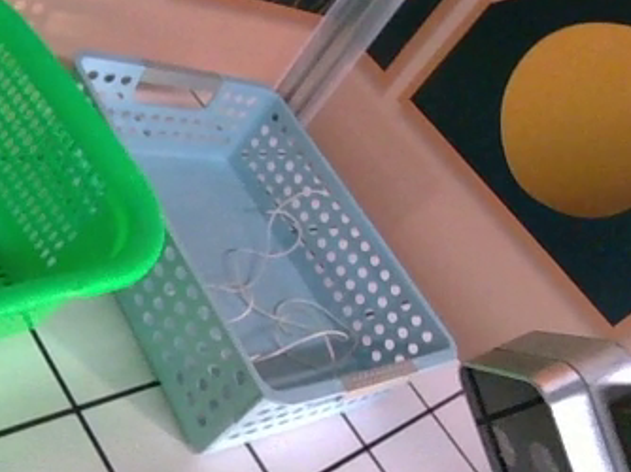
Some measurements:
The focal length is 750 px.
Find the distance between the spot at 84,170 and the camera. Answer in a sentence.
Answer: The picture puts the spot at 84,170 at a depth of 44.2 cm.
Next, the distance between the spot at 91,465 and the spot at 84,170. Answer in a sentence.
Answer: In the real scene, the spot at 91,465 and the spot at 84,170 are separated by 17.0 cm, point to point.
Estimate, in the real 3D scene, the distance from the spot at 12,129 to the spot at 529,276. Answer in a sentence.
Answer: The distance separating the spot at 12,129 and the spot at 529,276 is roughly 49.6 cm.
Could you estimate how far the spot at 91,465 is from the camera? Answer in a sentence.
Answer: The distance between the camera and the spot at 91,465 comes out to 40.1 cm.
